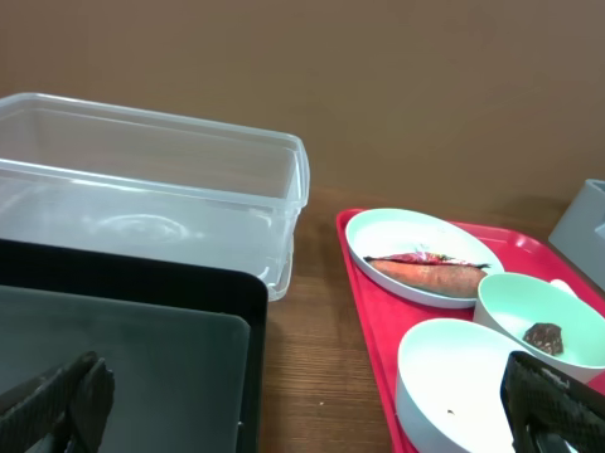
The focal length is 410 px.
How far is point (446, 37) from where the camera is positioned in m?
0.535

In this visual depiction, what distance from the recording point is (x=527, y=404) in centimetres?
8.4

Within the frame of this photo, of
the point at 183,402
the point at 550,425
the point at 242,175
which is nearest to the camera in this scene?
the point at 550,425

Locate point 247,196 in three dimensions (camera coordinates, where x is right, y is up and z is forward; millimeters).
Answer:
(-44, 24, 328)

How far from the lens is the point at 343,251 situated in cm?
45.7

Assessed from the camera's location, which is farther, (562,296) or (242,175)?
(242,175)

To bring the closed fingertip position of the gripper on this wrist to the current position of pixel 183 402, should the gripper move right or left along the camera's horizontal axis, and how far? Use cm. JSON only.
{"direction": "left", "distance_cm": 7.9}

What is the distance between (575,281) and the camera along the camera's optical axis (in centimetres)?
49.2

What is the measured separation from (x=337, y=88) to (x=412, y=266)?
0.913 ft

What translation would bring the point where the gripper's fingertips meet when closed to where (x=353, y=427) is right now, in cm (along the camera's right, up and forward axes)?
(3.5, -10.5, 18.5)

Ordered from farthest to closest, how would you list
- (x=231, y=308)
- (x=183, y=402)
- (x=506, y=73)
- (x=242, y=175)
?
(x=506, y=73) → (x=242, y=175) → (x=231, y=308) → (x=183, y=402)

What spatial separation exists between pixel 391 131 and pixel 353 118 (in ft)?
0.195

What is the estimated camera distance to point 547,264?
531mm

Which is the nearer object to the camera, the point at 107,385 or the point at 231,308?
the point at 107,385

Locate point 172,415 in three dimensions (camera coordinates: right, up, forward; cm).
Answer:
(-8.4, -12.2, 26.2)

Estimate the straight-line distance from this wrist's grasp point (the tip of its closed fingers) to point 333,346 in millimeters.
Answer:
259

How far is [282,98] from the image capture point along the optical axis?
57.0 cm

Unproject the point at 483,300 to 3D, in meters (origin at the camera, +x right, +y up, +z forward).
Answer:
(0.172, -0.070, 0.385)

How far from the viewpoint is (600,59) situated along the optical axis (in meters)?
0.554

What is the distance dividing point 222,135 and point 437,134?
319 mm

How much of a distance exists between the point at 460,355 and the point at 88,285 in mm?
308

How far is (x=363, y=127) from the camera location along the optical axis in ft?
1.947

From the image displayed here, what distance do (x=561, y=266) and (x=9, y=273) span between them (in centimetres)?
60.1

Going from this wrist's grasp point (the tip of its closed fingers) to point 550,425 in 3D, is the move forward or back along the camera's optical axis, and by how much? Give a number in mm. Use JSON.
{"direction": "back", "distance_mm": 18}

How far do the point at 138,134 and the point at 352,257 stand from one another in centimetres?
28.6

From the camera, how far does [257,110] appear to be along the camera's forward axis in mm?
577

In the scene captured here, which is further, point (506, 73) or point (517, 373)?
point (506, 73)
